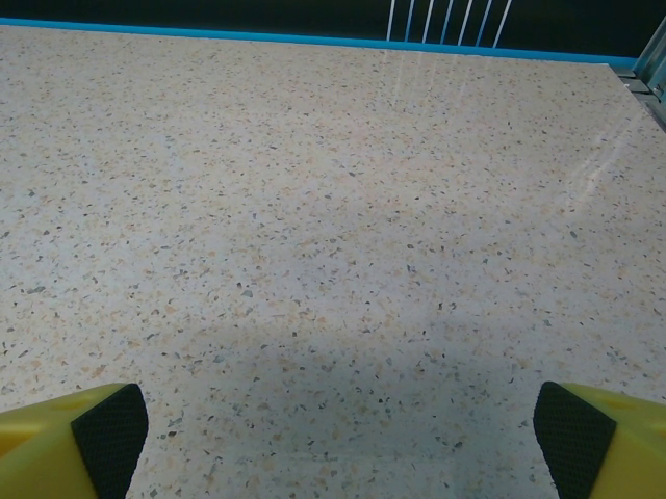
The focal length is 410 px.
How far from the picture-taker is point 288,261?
0.214 metres

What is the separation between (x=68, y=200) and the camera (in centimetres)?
23.4

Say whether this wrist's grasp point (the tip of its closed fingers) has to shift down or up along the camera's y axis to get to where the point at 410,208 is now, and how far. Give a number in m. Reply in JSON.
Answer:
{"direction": "up", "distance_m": 0.062}

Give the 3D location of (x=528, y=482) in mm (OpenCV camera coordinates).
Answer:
(73, 87, 152)

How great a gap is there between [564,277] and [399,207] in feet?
0.321

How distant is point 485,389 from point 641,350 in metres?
0.083

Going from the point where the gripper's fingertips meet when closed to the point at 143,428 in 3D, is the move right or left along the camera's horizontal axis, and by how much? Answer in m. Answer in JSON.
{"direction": "left", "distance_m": 0.045}

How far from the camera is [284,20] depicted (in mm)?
387

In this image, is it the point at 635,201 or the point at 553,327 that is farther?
the point at 635,201

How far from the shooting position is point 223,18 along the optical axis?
38.7 cm

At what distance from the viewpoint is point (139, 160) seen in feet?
0.852

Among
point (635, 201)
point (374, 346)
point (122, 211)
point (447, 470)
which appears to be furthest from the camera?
point (635, 201)

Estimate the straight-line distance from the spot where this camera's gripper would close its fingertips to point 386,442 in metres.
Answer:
0.079

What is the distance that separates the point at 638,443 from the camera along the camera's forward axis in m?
0.063

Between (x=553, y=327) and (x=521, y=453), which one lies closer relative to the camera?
(x=521, y=453)

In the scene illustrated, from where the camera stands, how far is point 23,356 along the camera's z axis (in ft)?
0.570

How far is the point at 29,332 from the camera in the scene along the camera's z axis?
0.593 ft

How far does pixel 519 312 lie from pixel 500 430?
6.2cm

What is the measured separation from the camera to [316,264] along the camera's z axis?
214 mm

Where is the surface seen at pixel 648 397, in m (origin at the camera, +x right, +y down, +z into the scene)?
(0.137, 0.063, 0.176)

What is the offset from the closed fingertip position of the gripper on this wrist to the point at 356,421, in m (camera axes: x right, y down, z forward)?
(0.007, 0.033, 0.071)

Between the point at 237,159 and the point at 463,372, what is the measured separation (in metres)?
0.187

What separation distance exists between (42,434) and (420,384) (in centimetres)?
14.0

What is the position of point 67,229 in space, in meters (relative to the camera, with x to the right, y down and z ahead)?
(-0.146, -0.013, 0.220)

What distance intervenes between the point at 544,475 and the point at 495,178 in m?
0.177

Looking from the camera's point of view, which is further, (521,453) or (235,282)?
(235,282)

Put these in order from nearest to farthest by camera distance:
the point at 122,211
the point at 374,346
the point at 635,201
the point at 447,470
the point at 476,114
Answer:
the point at 447,470 < the point at 374,346 < the point at 122,211 < the point at 635,201 < the point at 476,114
